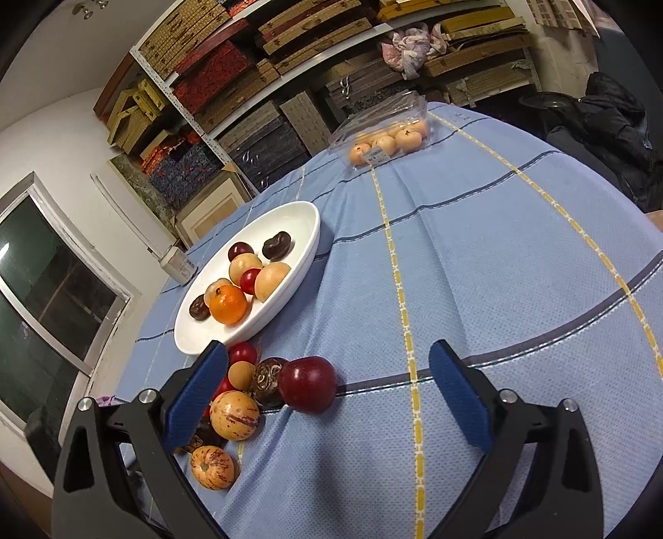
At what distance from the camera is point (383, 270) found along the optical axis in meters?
0.222

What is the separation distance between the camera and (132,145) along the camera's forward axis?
119.7cm

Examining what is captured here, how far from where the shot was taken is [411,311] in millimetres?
178

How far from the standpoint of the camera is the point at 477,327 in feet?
0.454

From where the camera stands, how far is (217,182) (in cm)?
131.8

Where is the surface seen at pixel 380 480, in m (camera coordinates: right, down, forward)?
(0.030, 0.118, 0.107)

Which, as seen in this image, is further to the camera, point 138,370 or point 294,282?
point 138,370

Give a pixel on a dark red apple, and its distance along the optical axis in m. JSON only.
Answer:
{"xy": [308, 390], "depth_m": 0.146}

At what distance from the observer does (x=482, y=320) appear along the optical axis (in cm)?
13.9

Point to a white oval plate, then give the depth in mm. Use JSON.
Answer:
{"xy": [308, 245], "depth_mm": 245}

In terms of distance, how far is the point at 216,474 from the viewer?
133mm

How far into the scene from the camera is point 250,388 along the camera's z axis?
0.622 feet

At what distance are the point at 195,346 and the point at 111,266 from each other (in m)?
1.406

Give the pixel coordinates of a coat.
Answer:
(609, 124)

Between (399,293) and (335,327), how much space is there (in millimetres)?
60

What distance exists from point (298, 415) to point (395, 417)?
0.076m

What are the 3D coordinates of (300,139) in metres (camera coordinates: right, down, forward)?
(-0.151, -0.735, 1.263)

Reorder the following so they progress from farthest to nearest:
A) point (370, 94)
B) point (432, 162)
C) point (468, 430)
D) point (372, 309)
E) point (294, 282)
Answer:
point (370, 94)
point (432, 162)
point (294, 282)
point (372, 309)
point (468, 430)

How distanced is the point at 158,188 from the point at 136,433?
6.428 ft

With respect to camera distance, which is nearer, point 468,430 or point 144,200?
point 468,430
